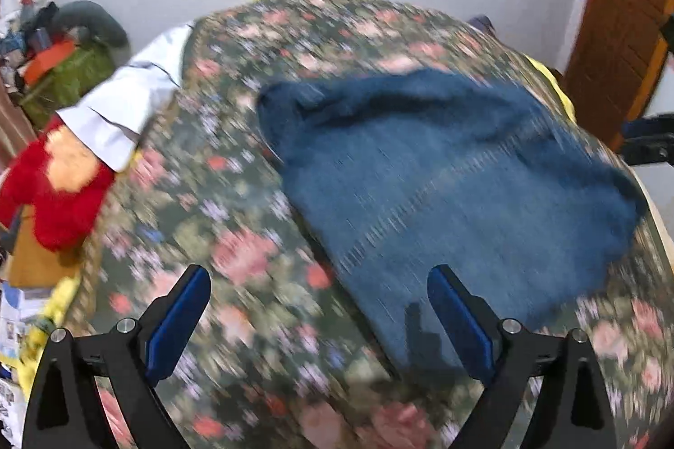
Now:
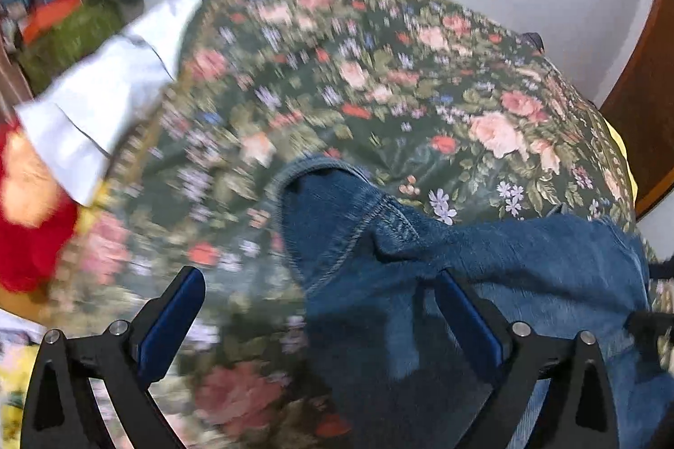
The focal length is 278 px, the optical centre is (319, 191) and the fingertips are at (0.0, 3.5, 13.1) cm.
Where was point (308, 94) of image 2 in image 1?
[277, 76]
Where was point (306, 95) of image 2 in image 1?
[277, 76]
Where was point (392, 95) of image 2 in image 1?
[335, 67]
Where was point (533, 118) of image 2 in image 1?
[432, 54]
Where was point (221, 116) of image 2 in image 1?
[220, 96]
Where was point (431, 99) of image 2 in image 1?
[361, 62]
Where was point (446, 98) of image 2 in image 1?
[371, 59]
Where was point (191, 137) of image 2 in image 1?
[202, 110]
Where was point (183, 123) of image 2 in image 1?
[195, 103]
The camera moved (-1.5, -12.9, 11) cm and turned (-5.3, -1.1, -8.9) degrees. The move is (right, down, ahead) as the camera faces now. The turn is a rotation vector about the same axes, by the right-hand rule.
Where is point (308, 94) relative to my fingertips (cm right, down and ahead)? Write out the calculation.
Match in image 1: (277, 76)
Lens distortion: too large to triangulate
Depth by eye ≈ 30.9 cm
Right of the camera ≈ -1.3 cm
Down from the camera ≈ -11.3 cm
Offset = (right, down, depth) - fingertips = (-1.3, -11.3, 30.9) - (0.0, 3.5, 13.1) = (-1.3, -14.8, 17.8) cm
Between the fingers? no
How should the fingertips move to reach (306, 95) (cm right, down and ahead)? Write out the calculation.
Match in image 1: (277, 76)
Lens distortion: too large to triangulate
Depth by eye ≈ 30.8 cm
Right of the camera ≈ -1.4 cm
Down from the camera ≈ -11.1 cm
Offset = (right, down, depth) - fingertips = (-1.4, -11.1, 30.8) - (0.0, 3.5, 13.1) = (-1.4, -14.6, 17.7) cm
Between the fingers? no
